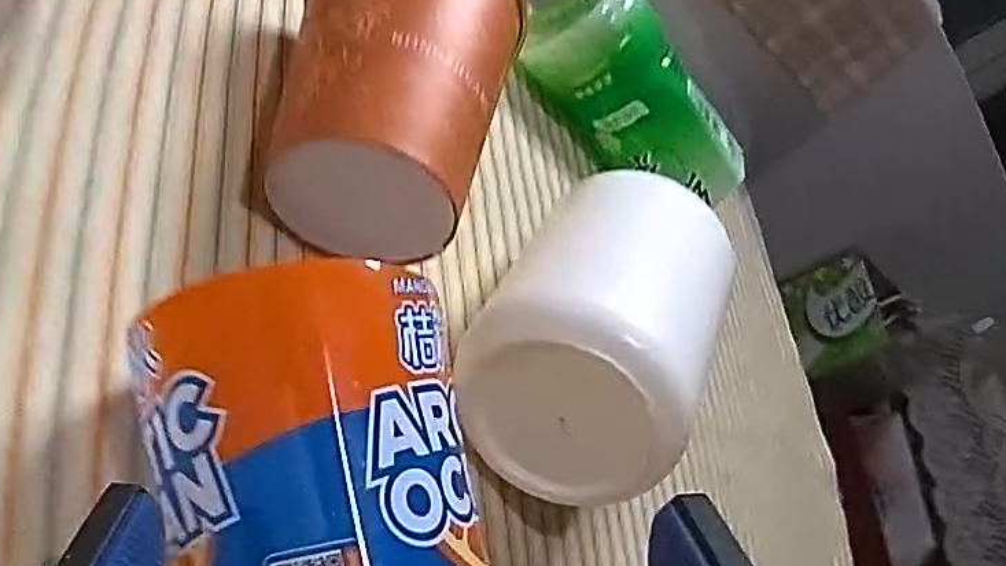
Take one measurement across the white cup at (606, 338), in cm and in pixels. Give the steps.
Real size ~ 6.5 cm
Opposite edges: (484, 305), (708, 367)
Apparent size = sqrt((708 - 484)**2 + (367 - 305)**2) = 232 px
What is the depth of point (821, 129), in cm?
62.7
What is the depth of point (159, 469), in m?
0.142
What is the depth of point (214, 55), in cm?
24.1
